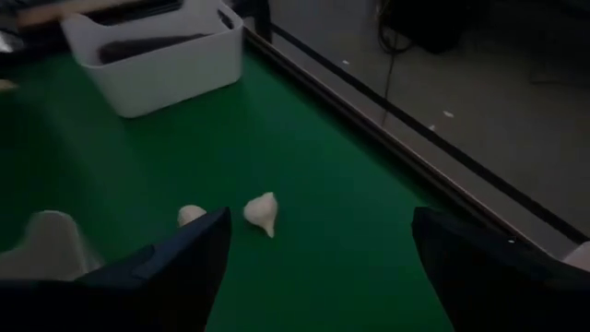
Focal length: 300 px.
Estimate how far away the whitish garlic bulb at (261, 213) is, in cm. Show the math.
Real size ≈ 3.0 cm
Edges: (243, 211), (275, 215)
Size in the image = √((275 - 243)² + (215 - 211)²) = 32 px
Depth = focal length × real size / size in the image = 300 × 3.0 / 32 = 28.1 cm
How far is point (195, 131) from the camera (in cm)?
37.2
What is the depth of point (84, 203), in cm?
30.2
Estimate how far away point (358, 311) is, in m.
0.248
